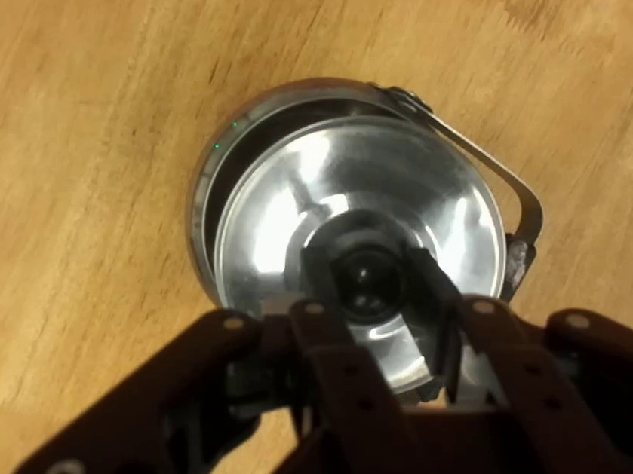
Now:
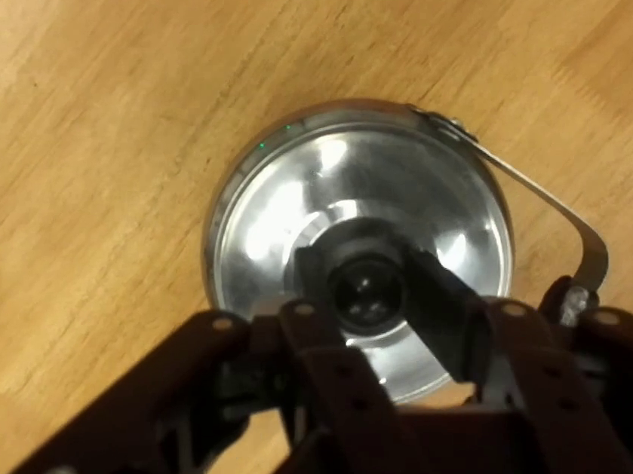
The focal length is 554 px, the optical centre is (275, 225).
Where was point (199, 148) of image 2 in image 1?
[122, 123]
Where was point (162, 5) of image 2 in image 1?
out of view
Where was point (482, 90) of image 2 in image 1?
[361, 4]
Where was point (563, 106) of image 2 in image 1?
[435, 1]
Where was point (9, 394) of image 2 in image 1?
[6, 405]
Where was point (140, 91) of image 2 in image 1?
[53, 84]
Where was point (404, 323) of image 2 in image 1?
moved
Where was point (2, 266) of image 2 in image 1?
out of view
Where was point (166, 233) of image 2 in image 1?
[113, 210]
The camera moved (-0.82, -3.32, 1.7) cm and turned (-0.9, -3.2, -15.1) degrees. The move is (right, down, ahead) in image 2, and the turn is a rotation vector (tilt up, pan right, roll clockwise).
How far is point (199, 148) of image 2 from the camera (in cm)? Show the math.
In image 1: (122, 123)
Lens distortion: small
Without the rotation = (122, 123) rotated by (0.9, 3.2, 15.1) degrees = (187, 83)
Shift in y = 83 - 148 = -65 px
Pixels from centre = 83 - 225 = -142 px
Depth = (focal length · move down - pixels from centre · move ahead) / shift = (554 · (-3.32) - (-142) · 1.7) / (-65) = (-1839.28 - (-241.4)) / (-65) = -1597.88 / (-65) = 24.6 cm
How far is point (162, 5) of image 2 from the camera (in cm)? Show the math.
In image 1: out of view, so can't triangulate
Estimated depth ≈ 24.0 cm
